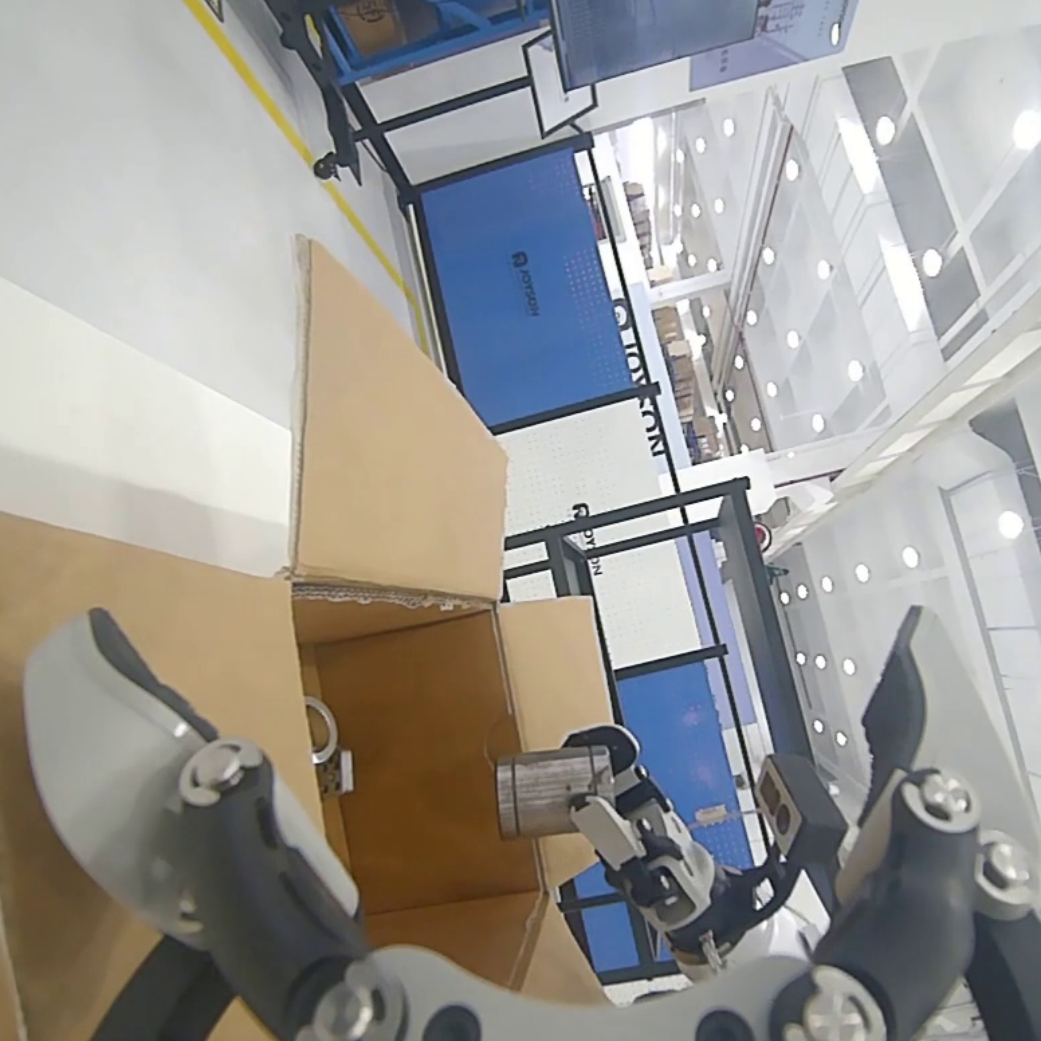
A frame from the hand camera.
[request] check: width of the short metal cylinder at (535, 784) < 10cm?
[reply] Yes
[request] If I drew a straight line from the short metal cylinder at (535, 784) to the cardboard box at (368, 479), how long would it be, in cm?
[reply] 20.8cm
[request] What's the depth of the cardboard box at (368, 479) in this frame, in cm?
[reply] Roughly 25.3cm from the viewpoint.
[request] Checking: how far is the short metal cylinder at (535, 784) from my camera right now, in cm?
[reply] It's 37.6cm away.
